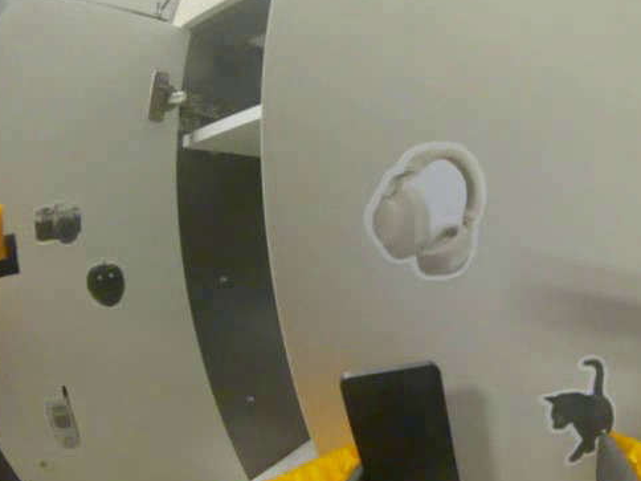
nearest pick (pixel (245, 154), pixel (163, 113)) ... Pixel (163, 113)
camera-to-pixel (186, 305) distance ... 0.429 metres
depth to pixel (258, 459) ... 0.449 metres
